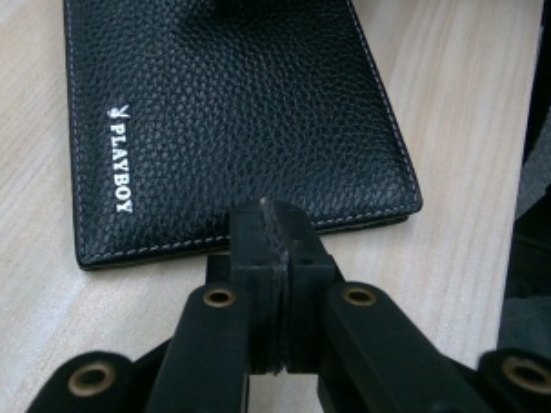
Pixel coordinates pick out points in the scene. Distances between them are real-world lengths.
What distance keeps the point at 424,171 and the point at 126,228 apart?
0.316 ft

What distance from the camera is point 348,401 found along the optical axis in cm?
6.5

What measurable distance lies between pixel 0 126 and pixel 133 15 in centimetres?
5.7

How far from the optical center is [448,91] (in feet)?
0.502

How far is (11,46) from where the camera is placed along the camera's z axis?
0.433ft

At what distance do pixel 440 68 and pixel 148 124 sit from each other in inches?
4.47

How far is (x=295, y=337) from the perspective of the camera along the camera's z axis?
7.4 cm

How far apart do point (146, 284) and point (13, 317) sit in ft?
0.115

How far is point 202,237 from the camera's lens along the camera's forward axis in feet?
0.340

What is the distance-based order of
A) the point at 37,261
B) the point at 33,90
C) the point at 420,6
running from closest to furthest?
1. the point at 37,261
2. the point at 33,90
3. the point at 420,6

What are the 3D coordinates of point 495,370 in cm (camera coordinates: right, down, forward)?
(3.1, 2.3, 5.9)

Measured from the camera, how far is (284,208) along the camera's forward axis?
0.091 metres

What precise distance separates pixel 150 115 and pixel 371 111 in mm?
68

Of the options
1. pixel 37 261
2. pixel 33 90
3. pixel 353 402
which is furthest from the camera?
pixel 33 90

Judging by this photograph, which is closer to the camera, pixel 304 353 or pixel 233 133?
pixel 304 353

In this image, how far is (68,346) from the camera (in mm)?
96

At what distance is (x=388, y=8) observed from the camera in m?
0.168

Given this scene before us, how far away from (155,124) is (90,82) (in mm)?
26

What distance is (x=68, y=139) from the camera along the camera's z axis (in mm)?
120

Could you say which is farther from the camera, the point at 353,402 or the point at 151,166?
the point at 151,166

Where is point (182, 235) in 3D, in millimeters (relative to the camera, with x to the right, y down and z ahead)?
(-25, 8, 103)

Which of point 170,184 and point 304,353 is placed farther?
point 170,184

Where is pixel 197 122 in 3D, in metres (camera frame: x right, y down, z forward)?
(-0.023, -0.025, 0.114)
